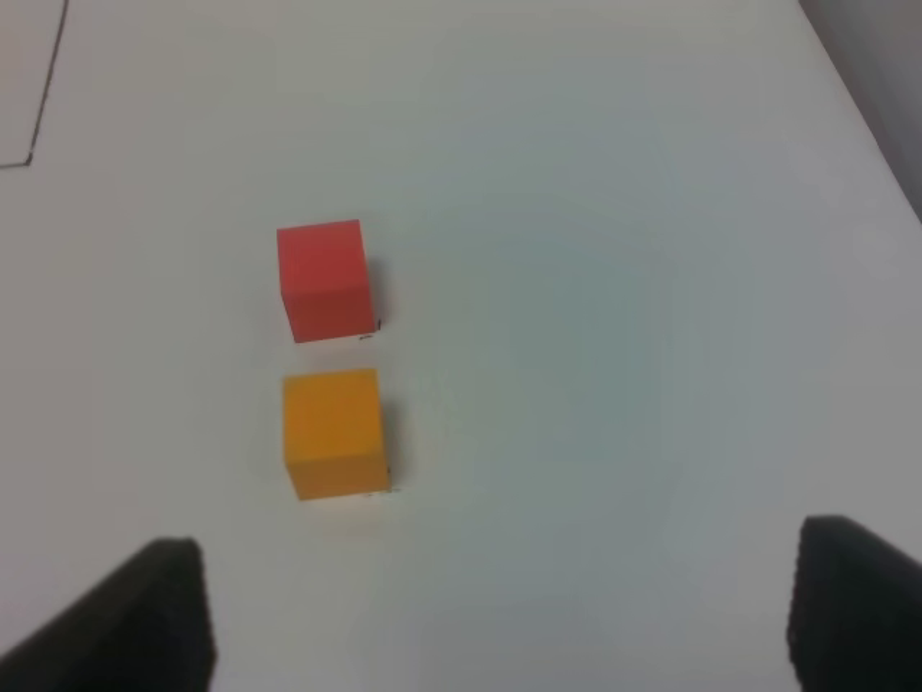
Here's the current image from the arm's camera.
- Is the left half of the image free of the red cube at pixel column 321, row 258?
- no
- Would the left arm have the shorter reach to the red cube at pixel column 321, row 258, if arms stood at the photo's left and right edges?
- yes
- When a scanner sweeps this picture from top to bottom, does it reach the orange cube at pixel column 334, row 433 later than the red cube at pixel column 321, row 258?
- yes
